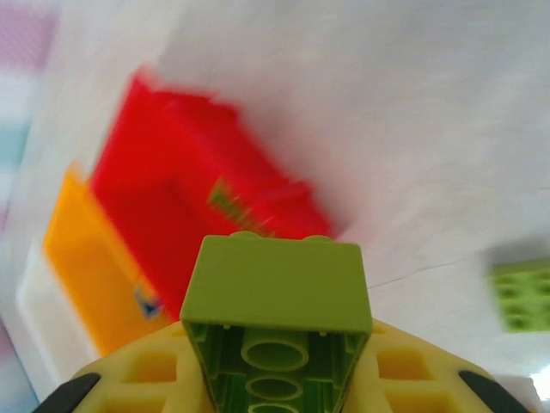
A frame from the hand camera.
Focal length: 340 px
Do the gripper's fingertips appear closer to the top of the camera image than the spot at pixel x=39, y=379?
yes
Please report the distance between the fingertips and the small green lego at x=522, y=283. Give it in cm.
14.6 centimeters
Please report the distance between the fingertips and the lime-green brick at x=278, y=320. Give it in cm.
4.0 centimeters
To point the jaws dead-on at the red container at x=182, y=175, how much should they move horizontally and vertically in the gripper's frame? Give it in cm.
8.6 centimeters to the left, 4.1 centimeters down
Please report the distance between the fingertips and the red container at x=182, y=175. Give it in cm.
24.8 centimeters
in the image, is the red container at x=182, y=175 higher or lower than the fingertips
higher
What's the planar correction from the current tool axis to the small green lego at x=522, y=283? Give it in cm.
12.5 centimeters to the right, 3.6 centimeters down
